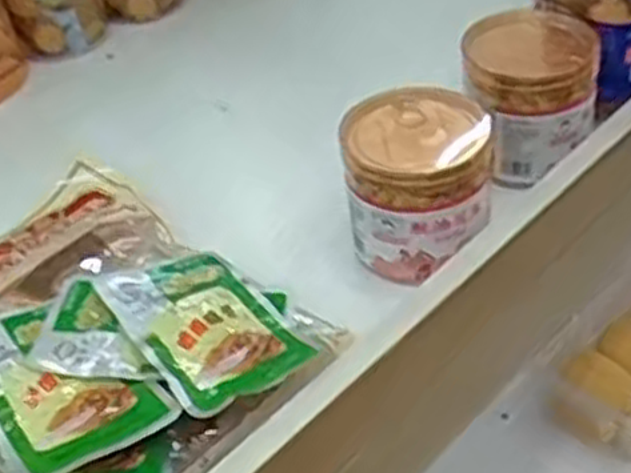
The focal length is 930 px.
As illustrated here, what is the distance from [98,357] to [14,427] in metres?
0.061

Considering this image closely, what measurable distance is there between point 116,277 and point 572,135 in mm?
339

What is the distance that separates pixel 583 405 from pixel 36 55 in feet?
2.052

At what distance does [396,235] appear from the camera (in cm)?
61.3

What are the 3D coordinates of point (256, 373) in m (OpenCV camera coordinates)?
(-0.033, 0.080, 0.538)

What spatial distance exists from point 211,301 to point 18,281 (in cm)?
14.0

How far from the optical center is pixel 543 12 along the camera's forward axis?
2.382ft

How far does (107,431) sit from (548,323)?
1.538 feet

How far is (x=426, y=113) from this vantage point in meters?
0.635

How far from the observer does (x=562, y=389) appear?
82.2 cm

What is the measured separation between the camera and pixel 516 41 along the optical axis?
67.5 centimetres

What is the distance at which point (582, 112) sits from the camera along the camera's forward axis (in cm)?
67.3

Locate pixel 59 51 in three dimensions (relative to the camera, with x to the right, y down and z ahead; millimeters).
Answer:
(-248, -179, 957)

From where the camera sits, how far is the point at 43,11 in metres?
0.930

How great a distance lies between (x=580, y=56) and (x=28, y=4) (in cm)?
53.2

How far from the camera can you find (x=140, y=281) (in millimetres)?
607

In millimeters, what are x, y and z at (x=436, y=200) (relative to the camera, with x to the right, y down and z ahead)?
(79, -22, 597)

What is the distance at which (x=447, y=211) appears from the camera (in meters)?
0.600
